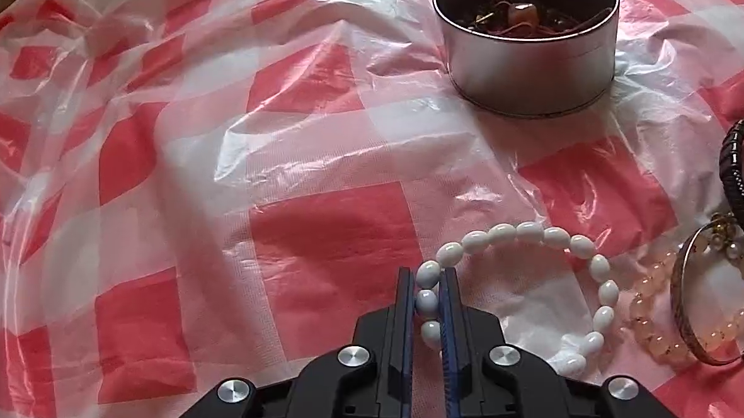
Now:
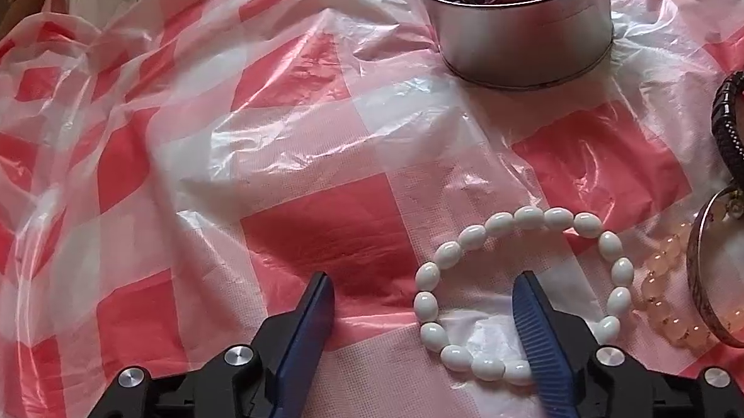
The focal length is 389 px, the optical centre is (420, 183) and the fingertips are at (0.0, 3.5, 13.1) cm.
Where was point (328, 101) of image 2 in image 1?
[342, 111]
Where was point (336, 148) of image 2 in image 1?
[352, 156]
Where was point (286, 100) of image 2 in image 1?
[301, 107]
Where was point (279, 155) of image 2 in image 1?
[294, 158]
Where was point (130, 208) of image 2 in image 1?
[134, 202]
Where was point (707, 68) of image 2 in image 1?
[699, 112]
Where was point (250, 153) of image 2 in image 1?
[264, 155]
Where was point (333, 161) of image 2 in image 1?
[349, 168]
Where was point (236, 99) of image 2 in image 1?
[250, 102]
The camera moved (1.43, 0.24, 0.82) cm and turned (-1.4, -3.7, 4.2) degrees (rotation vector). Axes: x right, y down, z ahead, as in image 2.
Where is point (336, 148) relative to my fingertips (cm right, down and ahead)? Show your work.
Match in image 1: (352, 156)
Lens distortion: small
With the camera's turn undone = (352, 156) rotated by (1.4, 3.7, -4.2) degrees = (375, 151)
Parallax in x = 375 - 336 = 39 px
Pixels from centre = 375 - 420 = -45 px
Depth = (focal length * move right - pixels from centre * move ahead) / parallax = (389 * 1.43 - (-45) * 0.82) / 39 = (556.27 - (-36.9)) / 39 = 593.17 / 39 = 15.2 cm
Right of the camera = (x - centre x) * depth / focal length = (336 - 420) * 15.2 / 389 = -3.3 cm
Down from the camera = (y - centre y) * depth / focal length = (148 - 183) * 15.2 / 389 = -1.4 cm
From the fingertips = (right, down, depth) - fingertips = (-3.3, -1.4, 15.2) - (0.0, 3.5, 13.1) = (-3.3, -4.9, 2.1) cm
Is that point where the fingertips would close? no
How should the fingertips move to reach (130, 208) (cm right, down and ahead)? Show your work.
Match in image 1: (134, 202)
Lens distortion: too large to triangulate
Depth by eye ~ 16.0 cm
Right of the camera ~ -15.0 cm
Down from the camera ~ 1.3 cm
From the fingertips = (right, down, depth) - fingertips = (-15.0, 1.3, 16.0) - (0.0, 3.5, 13.1) = (-15.0, -2.2, 2.9) cm
Is that point where the fingertips would close? no
